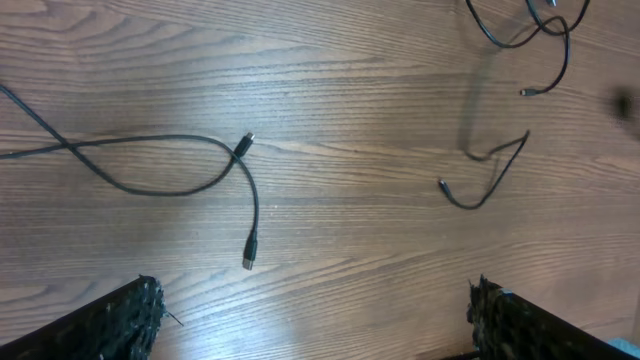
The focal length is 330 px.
With 40 cm more along my pointing direction, would I still be short of the small plug seen at (243, 146)?
(1) No
(2) Yes
1
Q: lateral offset of the small plug seen at (243, 146) from the end effector's fingertips.
(1) right 9.3 cm
(2) left 9.3 cm
2
